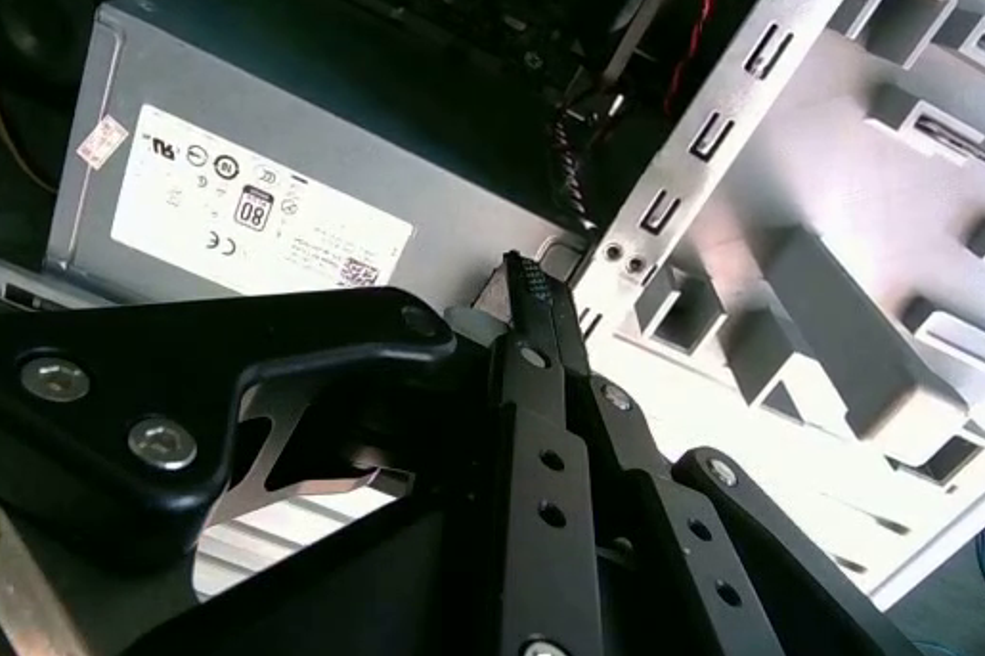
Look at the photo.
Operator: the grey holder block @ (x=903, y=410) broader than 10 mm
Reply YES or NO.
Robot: YES
